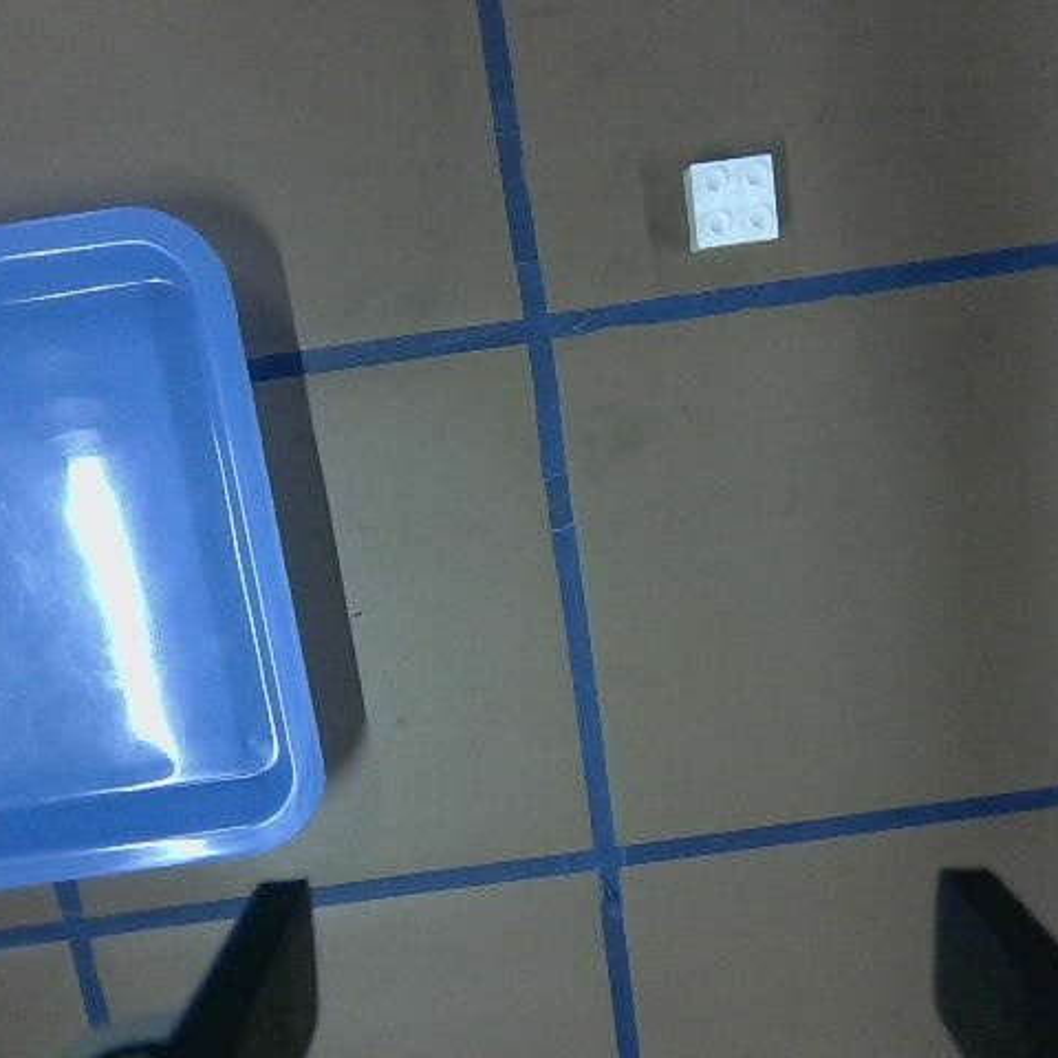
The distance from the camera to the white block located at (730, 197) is 39.3 cm.
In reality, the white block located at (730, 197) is 3.3 cm wide.
